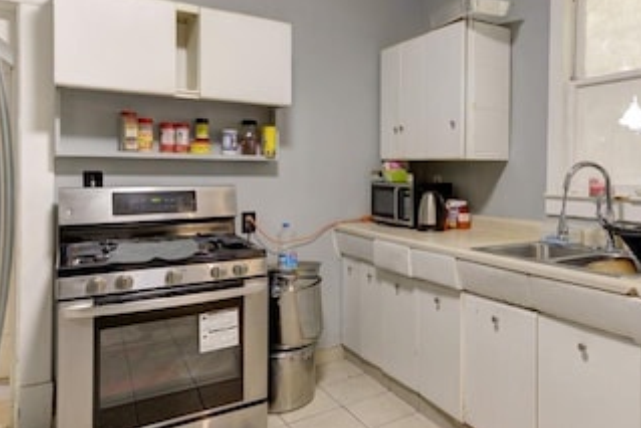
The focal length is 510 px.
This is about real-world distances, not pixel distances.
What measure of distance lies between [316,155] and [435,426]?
5.62 ft

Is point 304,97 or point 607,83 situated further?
point 304,97

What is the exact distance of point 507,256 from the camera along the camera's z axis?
196cm

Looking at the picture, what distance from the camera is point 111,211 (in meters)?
2.58

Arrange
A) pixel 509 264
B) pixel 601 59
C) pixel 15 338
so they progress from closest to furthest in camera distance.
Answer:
pixel 509 264, pixel 601 59, pixel 15 338

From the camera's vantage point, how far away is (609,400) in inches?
58.8

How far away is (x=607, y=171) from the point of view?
7.01 feet

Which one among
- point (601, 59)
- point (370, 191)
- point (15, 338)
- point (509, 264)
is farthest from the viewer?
point (370, 191)

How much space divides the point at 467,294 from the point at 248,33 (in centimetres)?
174

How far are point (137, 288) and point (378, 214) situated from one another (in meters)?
1.47

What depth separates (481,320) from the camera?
2046mm

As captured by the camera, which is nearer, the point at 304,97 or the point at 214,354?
the point at 214,354

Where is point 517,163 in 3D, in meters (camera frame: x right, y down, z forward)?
(1.10, -0.28, 2.66)

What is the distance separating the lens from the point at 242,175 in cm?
306

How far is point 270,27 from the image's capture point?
280 centimetres

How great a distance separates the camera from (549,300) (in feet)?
5.46

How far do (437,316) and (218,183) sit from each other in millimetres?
1430

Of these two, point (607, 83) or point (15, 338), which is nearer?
point (607, 83)

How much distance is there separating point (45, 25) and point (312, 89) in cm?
131

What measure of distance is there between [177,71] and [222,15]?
0.37 metres

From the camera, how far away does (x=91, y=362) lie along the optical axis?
2160 millimetres

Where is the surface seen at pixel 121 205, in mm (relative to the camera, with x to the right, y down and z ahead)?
(-850, -46, 2597)

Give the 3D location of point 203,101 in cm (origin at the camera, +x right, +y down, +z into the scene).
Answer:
(-58, -61, 295)
